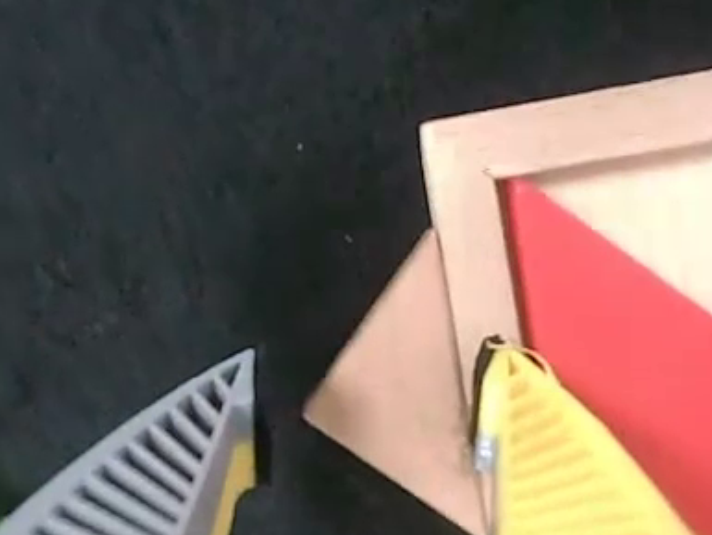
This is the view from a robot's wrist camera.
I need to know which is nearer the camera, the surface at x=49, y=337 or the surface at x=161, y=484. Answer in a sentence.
The surface at x=161, y=484 is nearer the lens.

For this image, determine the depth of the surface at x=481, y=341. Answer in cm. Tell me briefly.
Around 12.4cm.

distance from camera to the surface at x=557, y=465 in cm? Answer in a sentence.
That's 10.1cm.

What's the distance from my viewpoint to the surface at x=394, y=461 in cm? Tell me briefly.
About 13.1cm.

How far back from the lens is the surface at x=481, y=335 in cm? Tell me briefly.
Approximately 12.4cm.

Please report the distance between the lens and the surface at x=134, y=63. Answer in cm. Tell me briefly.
Depth: 12.9cm.

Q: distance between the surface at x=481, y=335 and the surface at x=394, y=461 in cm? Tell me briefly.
roughly 2.5cm

